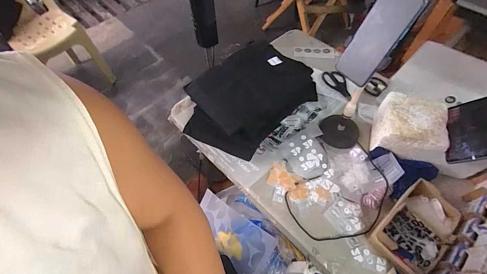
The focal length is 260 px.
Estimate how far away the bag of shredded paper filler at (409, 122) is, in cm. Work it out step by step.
Edges: (372, 124), (449, 141)
True span ≈ 20.2 cm
Span in the image = sqrt((449 - 372)^2 + (141 - 124)^2) = 79 px
Depth = focal length * true span / span in the image = 260 * 20.2 / 79 = 66.5 cm
